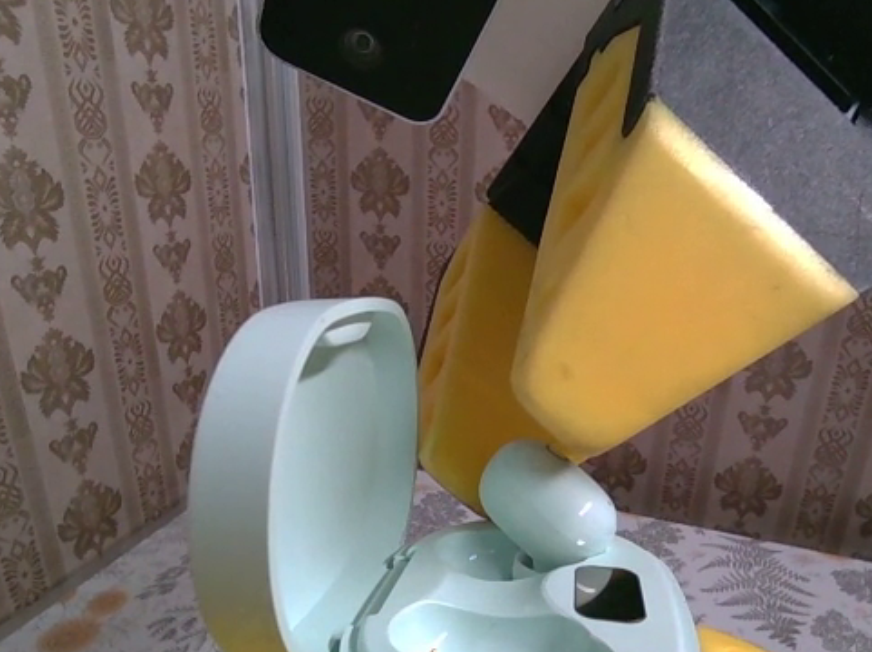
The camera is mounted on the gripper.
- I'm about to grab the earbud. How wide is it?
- 0.7 inches
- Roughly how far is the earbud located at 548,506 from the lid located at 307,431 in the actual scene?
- 1.3 inches
